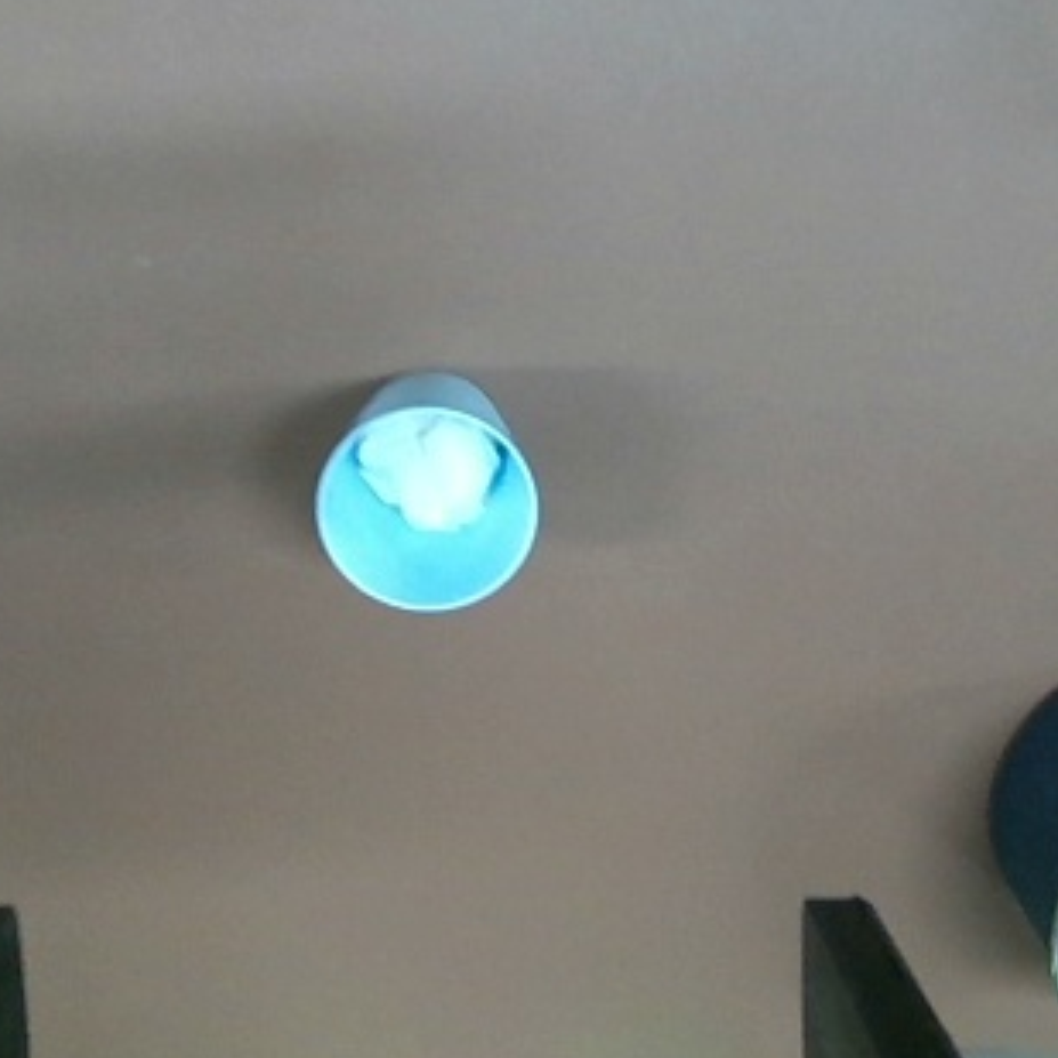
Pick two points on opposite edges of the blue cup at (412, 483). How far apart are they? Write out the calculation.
Actual span ≈ 8.5 cm
Edges: (348, 435), (517, 563)
Span in pixels = √((517 - 348)² + (563 - 435)²) = 212 px
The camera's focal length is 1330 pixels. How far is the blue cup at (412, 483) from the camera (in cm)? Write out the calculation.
Distance = focal length · actual span / span in pixels = 1330 · 8.5 / 212 = 53.3 cm
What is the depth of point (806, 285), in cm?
52.2
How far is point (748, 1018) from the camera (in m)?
0.639
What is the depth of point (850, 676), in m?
0.579
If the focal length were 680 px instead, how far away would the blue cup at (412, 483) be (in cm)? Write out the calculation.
Distance = focal length · actual span / span in pixels = 680 · 8.5 / 212 = 27.3 cm
